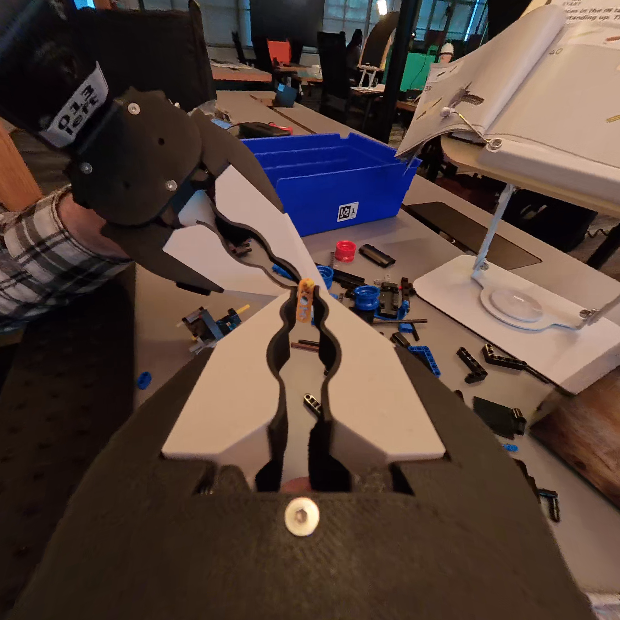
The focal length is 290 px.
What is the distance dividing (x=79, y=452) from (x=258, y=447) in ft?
0.696

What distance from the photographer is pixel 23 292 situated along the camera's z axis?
0.246 m

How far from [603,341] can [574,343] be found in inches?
1.48

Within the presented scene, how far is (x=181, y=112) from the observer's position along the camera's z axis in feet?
0.517

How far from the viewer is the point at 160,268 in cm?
16.0

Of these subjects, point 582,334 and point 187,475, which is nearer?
point 187,475

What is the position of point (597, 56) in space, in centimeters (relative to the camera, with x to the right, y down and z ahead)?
(25.8, -22.7, 27.0)

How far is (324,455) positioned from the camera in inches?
8.94

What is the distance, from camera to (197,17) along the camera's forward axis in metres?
0.866

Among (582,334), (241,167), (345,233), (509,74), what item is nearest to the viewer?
(241,167)

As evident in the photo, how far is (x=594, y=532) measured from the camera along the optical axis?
202 millimetres

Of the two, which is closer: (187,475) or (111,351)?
(187,475)

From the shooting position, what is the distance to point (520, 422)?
10.02 inches

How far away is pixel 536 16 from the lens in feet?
0.957

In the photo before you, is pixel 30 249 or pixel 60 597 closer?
pixel 60 597

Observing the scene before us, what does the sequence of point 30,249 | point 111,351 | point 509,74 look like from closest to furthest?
point 30,249 → point 111,351 → point 509,74

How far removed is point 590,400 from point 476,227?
439 mm

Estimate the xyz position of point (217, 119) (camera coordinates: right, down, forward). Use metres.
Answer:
(-0.270, -0.547, 0.838)

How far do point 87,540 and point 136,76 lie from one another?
1.246m

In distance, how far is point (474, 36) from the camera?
4.823 meters

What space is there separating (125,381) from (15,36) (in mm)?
233

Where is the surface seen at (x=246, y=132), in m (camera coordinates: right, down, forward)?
(-0.161, -0.437, 0.720)

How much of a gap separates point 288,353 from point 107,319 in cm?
27.6
